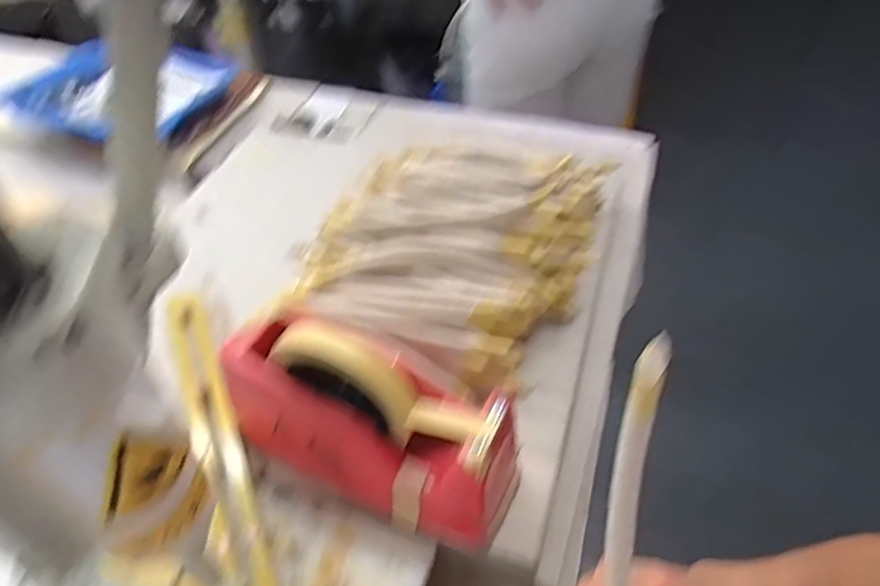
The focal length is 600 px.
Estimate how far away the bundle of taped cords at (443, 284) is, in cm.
53.7
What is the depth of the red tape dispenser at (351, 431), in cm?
39.1
